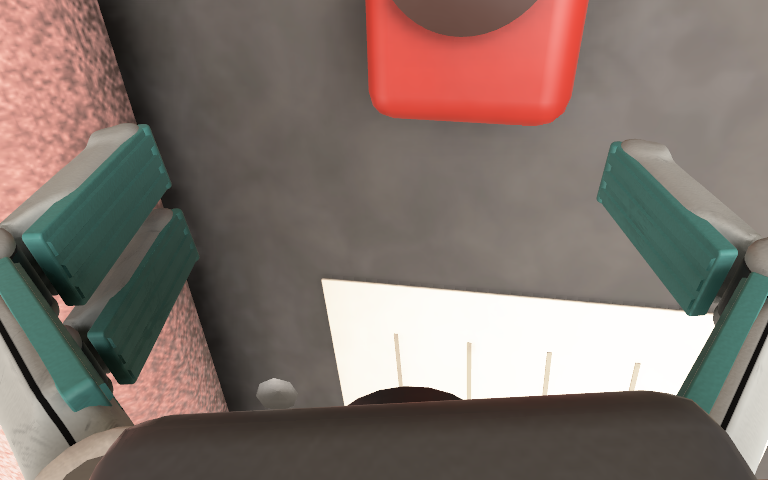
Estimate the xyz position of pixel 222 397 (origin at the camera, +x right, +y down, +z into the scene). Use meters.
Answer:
(-0.125, 0.122, 0.360)

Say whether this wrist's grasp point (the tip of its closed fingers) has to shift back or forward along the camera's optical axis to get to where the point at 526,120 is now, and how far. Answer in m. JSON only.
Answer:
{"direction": "forward", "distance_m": 0.044}

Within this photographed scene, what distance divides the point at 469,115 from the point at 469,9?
0.041m

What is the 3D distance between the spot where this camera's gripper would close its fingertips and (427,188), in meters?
0.134

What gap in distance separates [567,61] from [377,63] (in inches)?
2.71

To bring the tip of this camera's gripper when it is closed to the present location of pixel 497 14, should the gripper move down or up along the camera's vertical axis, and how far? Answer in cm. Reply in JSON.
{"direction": "up", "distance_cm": 5.5}

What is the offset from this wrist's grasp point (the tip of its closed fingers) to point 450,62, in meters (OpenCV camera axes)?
(0.023, -0.049, 0.038)

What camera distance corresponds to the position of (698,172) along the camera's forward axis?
0.221 meters

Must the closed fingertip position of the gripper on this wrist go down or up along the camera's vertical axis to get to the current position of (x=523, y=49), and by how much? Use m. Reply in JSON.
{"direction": "up", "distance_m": 0.050}

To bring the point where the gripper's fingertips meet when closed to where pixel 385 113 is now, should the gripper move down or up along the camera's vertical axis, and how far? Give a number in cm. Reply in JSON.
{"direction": "up", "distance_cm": 3.6}

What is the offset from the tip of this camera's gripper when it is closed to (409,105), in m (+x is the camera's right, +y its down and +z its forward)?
(0.009, -0.037, 0.051)

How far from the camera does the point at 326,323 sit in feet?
1.109

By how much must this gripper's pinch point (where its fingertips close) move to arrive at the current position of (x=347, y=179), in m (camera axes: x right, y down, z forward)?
(-0.023, -0.020, 0.143)

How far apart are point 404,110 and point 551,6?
62 millimetres

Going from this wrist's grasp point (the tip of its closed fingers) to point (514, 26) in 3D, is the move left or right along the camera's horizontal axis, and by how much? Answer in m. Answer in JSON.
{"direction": "right", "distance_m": 0.043}

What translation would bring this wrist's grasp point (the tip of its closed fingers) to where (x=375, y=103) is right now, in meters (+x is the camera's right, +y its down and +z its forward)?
(-0.005, -0.039, 0.058)

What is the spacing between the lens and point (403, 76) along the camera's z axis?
0.177m

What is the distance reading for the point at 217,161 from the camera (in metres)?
0.294

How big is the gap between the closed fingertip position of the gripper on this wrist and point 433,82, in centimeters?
6.4

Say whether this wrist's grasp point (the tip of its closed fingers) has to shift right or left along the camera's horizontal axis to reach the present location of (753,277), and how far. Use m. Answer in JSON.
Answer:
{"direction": "right", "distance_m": 0.064}
